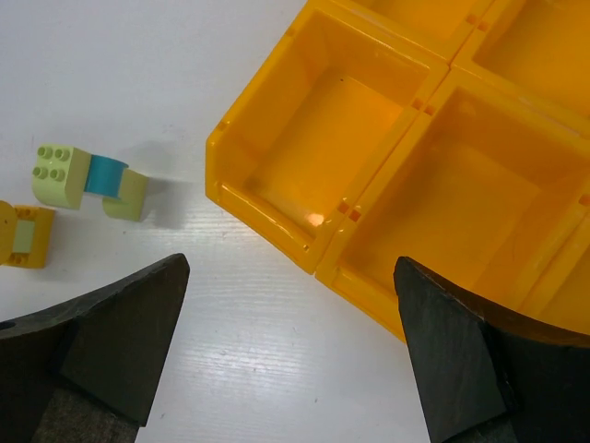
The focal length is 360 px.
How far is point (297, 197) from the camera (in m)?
0.329
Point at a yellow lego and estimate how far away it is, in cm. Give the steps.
Location: (25, 225)
Edges: (17, 265), (27, 205)
Span in the image = sqrt((27 - 17)**2 + (265 - 205)**2) = 61 px
True span ~ 6.0 cm
Distance from the camera = focal length * true span / span in the image = 360 * 6.0 / 61 = 35.4 cm
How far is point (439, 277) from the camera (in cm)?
12.0
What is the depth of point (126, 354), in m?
0.102
